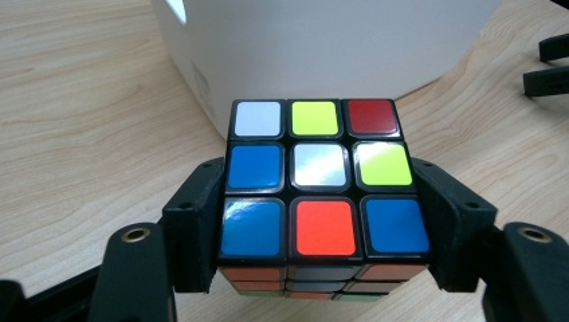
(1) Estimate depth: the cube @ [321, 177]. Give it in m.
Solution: About 0.083 m.
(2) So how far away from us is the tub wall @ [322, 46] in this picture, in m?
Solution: It's about 0.150 m away.
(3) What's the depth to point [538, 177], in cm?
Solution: That's 23.2 cm.
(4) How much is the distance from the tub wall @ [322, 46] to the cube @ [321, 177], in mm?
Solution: Roughly 93 mm.
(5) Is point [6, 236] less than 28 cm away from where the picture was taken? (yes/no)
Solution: Yes
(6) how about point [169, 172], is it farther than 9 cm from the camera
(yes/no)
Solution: Yes
